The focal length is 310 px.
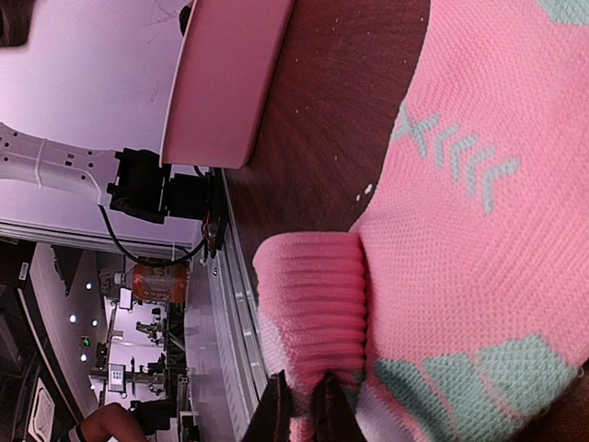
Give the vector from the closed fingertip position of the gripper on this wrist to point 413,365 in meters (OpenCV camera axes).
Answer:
(0.029, -0.015, -0.018)

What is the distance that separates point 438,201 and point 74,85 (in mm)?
661

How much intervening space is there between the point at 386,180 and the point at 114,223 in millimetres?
700

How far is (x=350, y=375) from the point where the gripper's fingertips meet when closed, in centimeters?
1.7

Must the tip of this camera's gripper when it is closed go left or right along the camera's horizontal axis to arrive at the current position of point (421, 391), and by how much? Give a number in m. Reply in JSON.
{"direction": "right", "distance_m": 0.031}

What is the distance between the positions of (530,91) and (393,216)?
0.05 m

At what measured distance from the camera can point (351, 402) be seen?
87mm

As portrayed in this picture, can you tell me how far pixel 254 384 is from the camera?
20.4cm

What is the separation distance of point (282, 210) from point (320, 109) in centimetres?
6.9

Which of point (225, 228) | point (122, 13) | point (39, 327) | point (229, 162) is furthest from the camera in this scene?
point (39, 327)

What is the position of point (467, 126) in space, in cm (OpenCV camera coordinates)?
(4.3, -2.4, 7.0)

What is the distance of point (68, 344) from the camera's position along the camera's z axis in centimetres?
259.0

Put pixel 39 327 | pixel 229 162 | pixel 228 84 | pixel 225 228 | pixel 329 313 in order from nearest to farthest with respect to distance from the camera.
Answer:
pixel 329 313 → pixel 228 84 → pixel 229 162 → pixel 225 228 → pixel 39 327

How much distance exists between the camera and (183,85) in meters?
0.23

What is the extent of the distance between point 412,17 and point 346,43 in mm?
53

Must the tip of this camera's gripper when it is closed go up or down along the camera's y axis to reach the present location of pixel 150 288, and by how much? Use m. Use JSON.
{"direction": "down", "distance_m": 0.119}

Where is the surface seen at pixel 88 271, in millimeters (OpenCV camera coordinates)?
(-2086, 517, 2588)

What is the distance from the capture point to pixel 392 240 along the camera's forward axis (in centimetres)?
9.0

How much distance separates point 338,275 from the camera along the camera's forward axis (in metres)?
0.10

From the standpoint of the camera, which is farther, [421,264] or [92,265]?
[92,265]

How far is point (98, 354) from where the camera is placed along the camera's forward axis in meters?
2.75

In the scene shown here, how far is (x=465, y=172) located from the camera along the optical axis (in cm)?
6.9

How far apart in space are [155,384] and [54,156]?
9.675 ft

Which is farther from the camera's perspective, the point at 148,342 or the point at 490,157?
the point at 148,342

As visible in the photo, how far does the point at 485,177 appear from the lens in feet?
0.21

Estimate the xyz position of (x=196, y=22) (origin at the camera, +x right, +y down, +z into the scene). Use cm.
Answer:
(-8.4, -16.0, 21.1)

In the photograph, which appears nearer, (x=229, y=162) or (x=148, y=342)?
(x=229, y=162)
